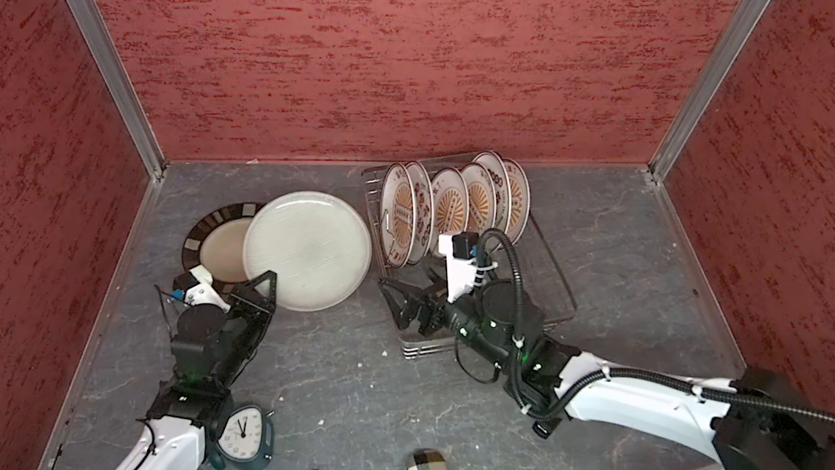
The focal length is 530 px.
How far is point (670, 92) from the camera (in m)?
1.14
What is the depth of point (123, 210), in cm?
114.5
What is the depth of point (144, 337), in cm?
96.0
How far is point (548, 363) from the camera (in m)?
0.64
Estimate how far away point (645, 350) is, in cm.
96.1
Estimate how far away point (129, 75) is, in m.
1.10
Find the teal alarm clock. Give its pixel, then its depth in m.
(265, 459), 0.796 m
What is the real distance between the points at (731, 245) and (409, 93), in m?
0.71
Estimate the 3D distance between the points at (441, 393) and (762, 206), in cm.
67.0
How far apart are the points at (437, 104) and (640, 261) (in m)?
0.53
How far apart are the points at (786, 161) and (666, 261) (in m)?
0.29
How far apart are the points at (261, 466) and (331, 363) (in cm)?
19.7
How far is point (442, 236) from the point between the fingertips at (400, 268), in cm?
11.2
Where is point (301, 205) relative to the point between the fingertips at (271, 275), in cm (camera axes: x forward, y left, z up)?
4.8, -3.9, 11.1
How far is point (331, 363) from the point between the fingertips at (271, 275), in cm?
20.7
